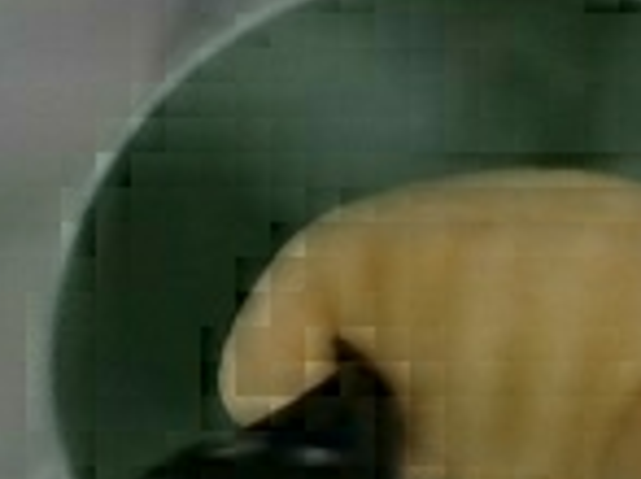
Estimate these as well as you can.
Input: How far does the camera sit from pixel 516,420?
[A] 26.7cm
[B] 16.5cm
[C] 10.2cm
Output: [B]
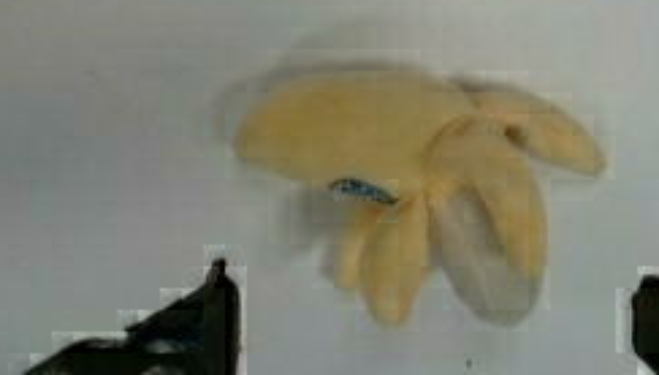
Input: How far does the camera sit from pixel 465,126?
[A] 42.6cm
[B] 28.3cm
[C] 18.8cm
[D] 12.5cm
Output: [B]
